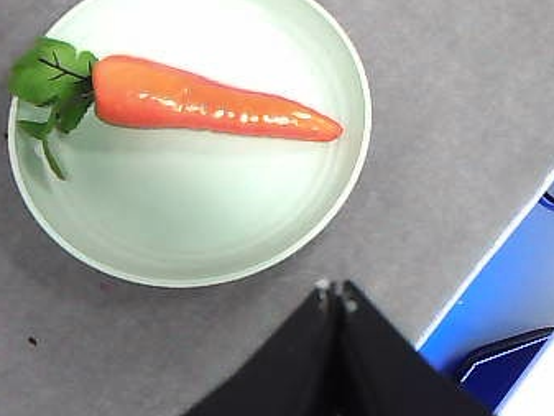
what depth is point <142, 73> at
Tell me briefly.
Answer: The distance between the lens and point <142, 73> is 0.418 m.
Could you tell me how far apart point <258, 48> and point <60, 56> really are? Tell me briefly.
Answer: Point <60, 56> lies at a distance from point <258, 48> of about 0.113 m.
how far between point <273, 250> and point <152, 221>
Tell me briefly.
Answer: The straight-line distance between point <273, 250> and point <152, 221> is 0.072 m.
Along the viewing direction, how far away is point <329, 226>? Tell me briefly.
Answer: Measured from the camera, point <329, 226> is 0.421 m away.
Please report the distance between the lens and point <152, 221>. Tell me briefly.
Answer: Along the camera's viewing axis, point <152, 221> is 0.426 m out.
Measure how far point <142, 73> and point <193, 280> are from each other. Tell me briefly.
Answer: The direct distance between point <142, 73> and point <193, 280> works out to 0.119 m.
